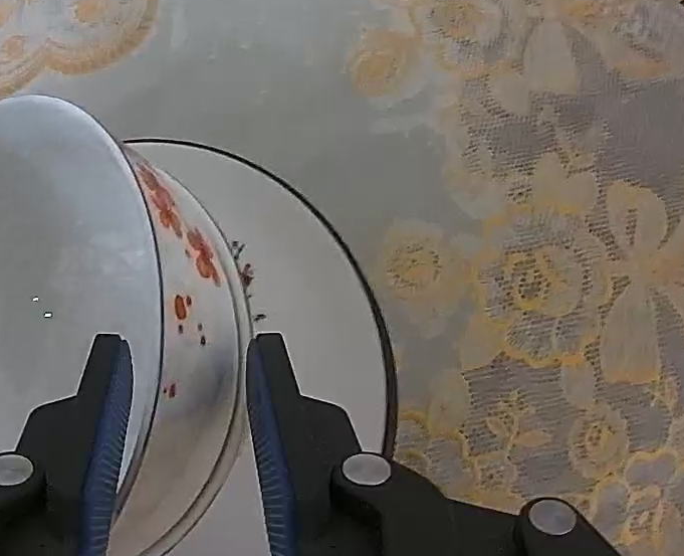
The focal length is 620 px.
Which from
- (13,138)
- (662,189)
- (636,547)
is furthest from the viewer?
(662,189)

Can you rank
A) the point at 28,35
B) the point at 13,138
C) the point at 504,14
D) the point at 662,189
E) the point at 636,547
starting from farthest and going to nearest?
the point at 28,35 > the point at 504,14 > the point at 662,189 > the point at 636,547 > the point at 13,138

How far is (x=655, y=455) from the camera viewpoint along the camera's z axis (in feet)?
0.670

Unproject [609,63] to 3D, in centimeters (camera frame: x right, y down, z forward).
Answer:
(12.3, -8.8, 24.6)

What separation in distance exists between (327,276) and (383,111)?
98 millimetres

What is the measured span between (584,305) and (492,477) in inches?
2.75

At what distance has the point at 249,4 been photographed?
274 mm

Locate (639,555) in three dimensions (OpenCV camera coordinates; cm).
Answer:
(11.5, 10.4, 19.5)

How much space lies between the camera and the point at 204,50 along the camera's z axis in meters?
0.269

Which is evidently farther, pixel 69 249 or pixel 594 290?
pixel 594 290

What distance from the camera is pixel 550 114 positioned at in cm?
24.3

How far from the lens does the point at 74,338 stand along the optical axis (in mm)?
145

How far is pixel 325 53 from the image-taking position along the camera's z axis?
26.2 cm

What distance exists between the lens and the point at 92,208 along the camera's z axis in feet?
0.469

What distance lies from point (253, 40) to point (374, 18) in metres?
0.057

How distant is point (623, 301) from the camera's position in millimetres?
220

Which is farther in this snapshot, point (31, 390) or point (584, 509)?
point (584, 509)

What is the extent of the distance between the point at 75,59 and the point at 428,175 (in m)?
0.186

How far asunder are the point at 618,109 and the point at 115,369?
0.227m

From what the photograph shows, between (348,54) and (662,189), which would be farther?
(348,54)

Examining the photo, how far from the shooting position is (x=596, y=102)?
0.242 metres

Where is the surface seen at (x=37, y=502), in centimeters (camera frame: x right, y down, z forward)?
(-3.8, 3.1, 7.1)

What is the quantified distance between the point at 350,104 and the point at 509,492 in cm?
16.6
